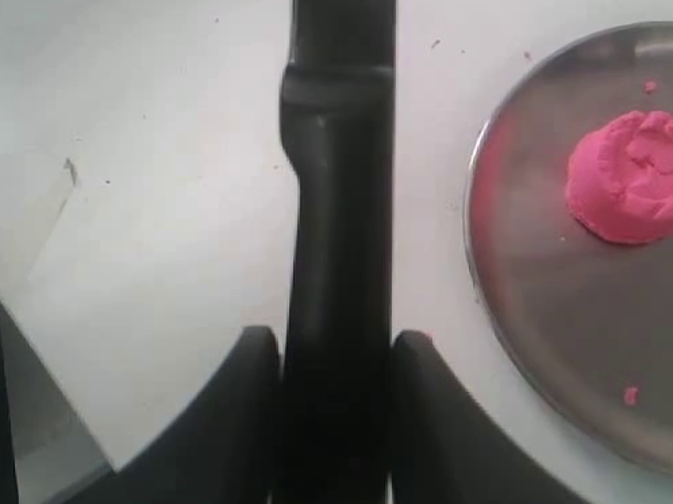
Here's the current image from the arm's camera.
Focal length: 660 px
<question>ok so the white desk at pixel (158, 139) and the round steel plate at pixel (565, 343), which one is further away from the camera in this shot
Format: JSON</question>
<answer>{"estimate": "white desk"}</answer>
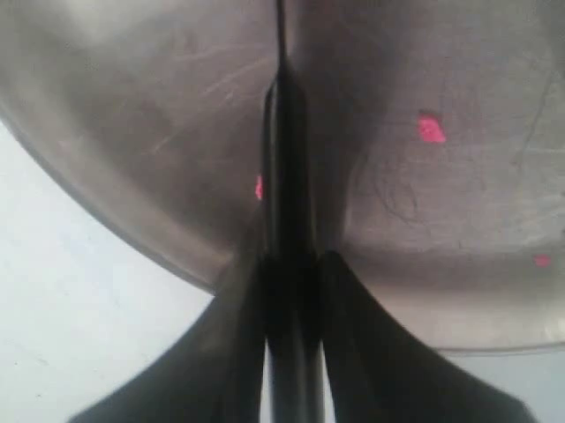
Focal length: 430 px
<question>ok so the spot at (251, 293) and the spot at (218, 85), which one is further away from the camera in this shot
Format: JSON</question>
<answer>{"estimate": "spot at (218, 85)"}</answer>
